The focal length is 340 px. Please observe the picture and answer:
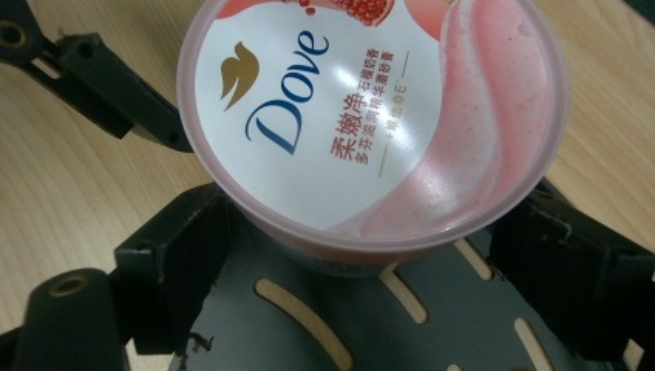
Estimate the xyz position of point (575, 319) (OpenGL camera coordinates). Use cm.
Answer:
(5.1, -2.7, -6.8)

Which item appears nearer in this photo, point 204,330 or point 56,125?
point 204,330

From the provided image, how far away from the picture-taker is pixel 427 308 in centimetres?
15.8

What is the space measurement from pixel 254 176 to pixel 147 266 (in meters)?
0.026

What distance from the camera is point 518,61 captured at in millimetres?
85

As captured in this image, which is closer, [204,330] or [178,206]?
[178,206]

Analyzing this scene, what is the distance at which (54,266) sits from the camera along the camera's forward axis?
152 mm

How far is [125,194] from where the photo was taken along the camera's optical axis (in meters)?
0.167

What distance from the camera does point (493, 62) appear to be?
0.085 metres

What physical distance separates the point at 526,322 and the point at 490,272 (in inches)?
1.06

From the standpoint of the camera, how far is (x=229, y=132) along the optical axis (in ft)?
0.266

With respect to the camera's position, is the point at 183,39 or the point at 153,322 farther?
the point at 183,39

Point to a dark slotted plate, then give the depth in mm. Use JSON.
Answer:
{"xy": [348, 325], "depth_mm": 153}

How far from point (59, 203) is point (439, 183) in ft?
0.582

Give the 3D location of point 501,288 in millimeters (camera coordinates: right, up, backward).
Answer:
(86, -51, -164)

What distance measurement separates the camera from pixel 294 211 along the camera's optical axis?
0.077 m

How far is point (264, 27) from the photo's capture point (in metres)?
0.088

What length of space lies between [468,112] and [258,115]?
0.052 metres
